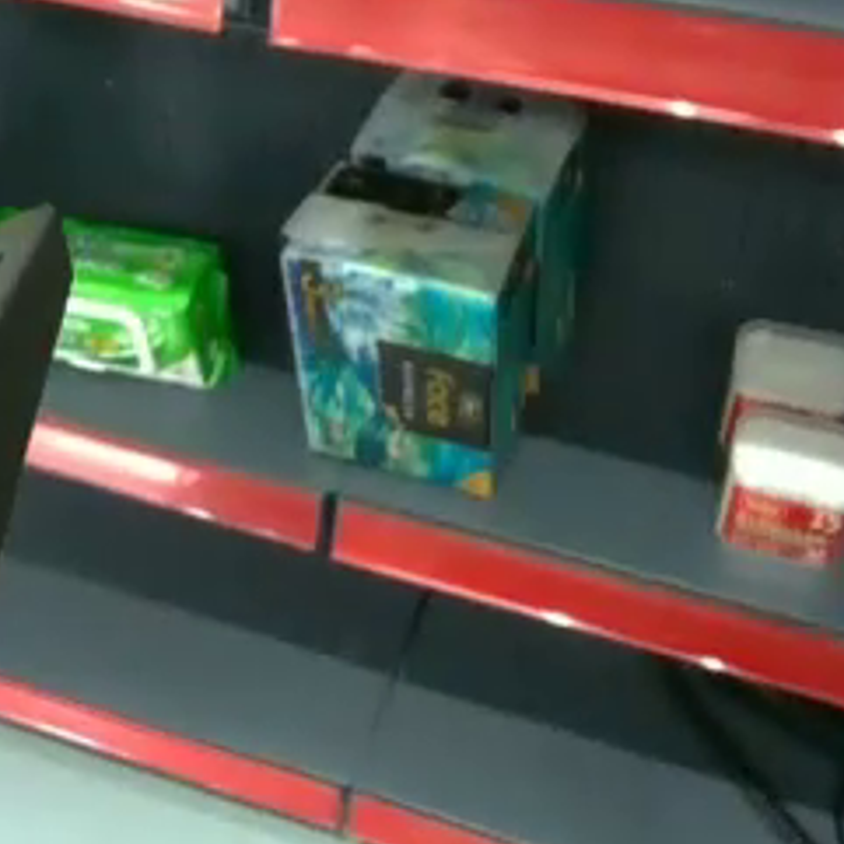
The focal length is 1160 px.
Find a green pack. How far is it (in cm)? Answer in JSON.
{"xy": [141, 323], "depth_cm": 75.7}
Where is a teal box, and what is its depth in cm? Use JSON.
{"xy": [400, 260], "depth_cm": 64.3}
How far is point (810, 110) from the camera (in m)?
0.45
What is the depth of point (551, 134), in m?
0.73
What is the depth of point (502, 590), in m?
0.72
